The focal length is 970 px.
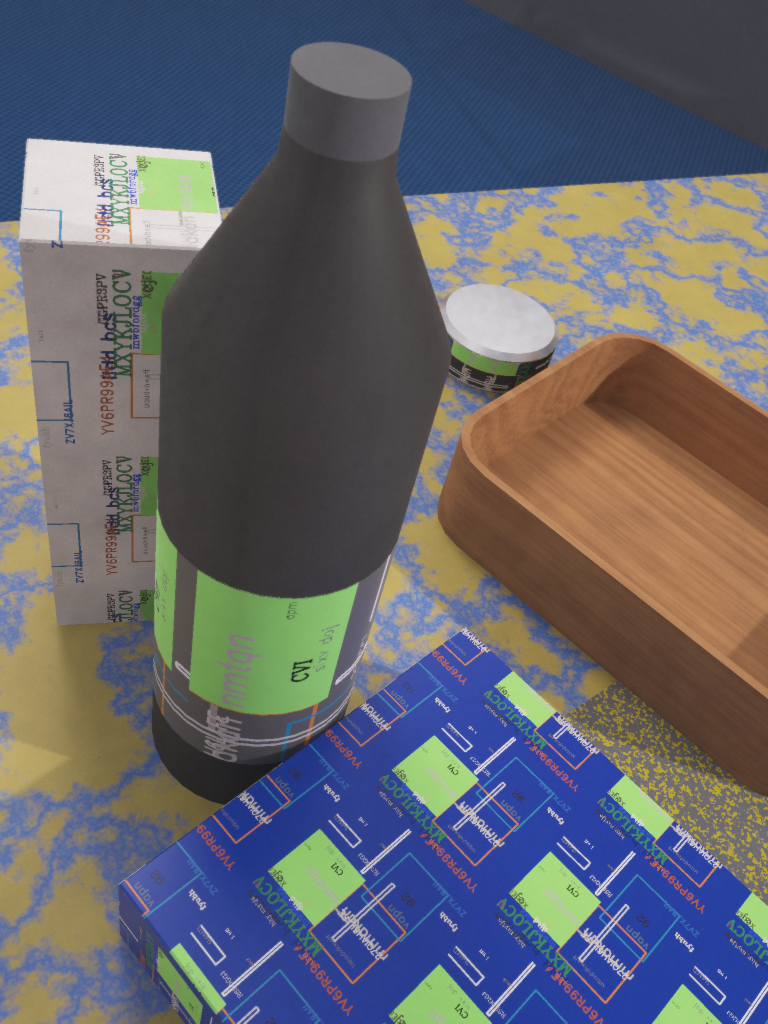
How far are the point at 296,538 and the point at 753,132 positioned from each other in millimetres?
2835

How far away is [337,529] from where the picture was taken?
0.984 ft

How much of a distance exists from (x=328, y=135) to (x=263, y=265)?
0.122 feet

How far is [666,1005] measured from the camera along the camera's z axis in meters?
0.355

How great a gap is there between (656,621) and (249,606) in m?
0.237

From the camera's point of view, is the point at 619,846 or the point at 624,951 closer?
the point at 624,951

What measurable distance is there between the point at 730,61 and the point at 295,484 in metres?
2.837

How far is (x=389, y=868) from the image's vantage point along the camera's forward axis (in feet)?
1.215

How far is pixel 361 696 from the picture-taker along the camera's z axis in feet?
1.582

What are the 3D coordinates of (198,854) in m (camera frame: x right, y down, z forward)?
(-0.069, 0.127, 0.360)

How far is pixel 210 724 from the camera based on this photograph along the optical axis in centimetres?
38.5

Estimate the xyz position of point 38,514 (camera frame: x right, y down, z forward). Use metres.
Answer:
(-0.186, 0.001, 0.521)

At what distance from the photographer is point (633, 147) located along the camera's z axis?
8.369 ft

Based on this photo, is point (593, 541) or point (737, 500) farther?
point (737, 500)

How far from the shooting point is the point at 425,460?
1.989 feet

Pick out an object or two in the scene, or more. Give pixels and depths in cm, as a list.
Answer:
- bottle (290,431): 26.6 cm

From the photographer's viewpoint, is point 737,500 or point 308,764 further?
point 737,500

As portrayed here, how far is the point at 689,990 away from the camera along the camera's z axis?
0.360m
